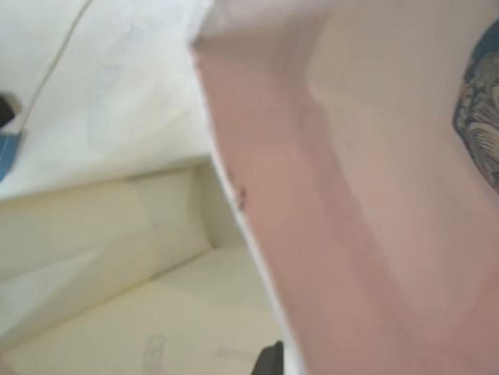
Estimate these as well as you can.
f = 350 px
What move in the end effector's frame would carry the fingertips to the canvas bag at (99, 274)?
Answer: 5.6 in to the left; 3.6 in down; 5.0 in forward
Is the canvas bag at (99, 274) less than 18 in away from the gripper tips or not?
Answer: Yes
